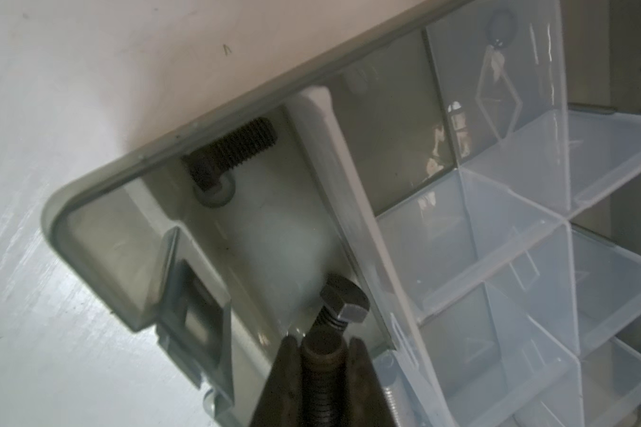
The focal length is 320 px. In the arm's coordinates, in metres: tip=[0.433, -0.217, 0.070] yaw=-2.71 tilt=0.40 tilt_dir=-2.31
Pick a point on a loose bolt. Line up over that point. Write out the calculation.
Loose bolt: at (230, 154)
Going straight down, the gripper lands at: (322, 360)
Gap right in the image ≈ -0.018 m
Gap up in the image ≈ 0.051 m
Image right, in the arm's axes = (cos(yaw), sin(yaw)) = (cos(-2.71), sin(-2.71)) = (-0.908, -0.418)
Image up, in the arm's axes = (-sin(yaw), cos(yaw)) = (0.418, -0.908)
Move = gap right · image right + gap up · image up = -0.018 · (-0.908, -0.418) + 0.051 · (0.418, -0.908) = (0.038, -0.039) m
Target = tip + move = (0.433, -0.217) + (0.038, -0.039) = (0.471, -0.256) m
Distance to move = √(0.038² + (-0.039)²) = 0.054 m
Already lined up (within 0.02 m)? 0.054 ≥ 0.02, so no
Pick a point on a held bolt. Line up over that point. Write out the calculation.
Held bolt: at (343, 304)
Going straight down, the gripper lands at: (322, 360)
Gap right in the image ≈ 0.019 m
Gap up in the image ≈ -0.008 m, after correcting for the viewing angle (in raw pixels, the point is above the landing spot)
Image right, in the arm's axes = (cos(yaw), sin(yaw)) = (cos(-2.71), sin(-2.71)) = (-0.908, -0.418)
Image up, in the arm's axes = (-sin(yaw), cos(yaw)) = (0.418, -0.908)
Move = gap right · image right + gap up · image up = 0.019 · (-0.908, -0.418) + (-0.008) · (0.418, -0.908) = (-0.021, -0.001) m
Target = tip + move = (0.433, -0.217) + (-0.021, -0.001) = (0.412, -0.218) m
Distance to move = √((-0.021)² + (-0.001)²) = 0.021 m
Already lined up (within 0.02 m)? 0.021 ≥ 0.02, so no
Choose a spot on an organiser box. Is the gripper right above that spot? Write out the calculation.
Organiser box: at (102, 248)
Going straight down, the gripper lands at: (322, 360)
Gap right in the image ≈ -0.053 m
Gap up in the image ≈ 0.036 m
Image right, in the arm's axes = (cos(yaw), sin(yaw)) = (cos(-2.71), sin(-2.71)) = (-0.908, -0.418)
Image up, in the arm's axes = (-sin(yaw), cos(yaw)) = (0.418, -0.908)
Move = gap right · image right + gap up · image up = -0.053 · (-0.908, -0.418) + 0.036 · (0.418, -0.908) = (0.063, -0.011) m
Target = tip + move = (0.433, -0.217) + (0.063, -0.011) = (0.496, -0.228) m
Distance to move = √(0.063² + (-0.011)²) = 0.064 m
Lined up (within 0.02 m)? 0.064 ≥ 0.02, so no
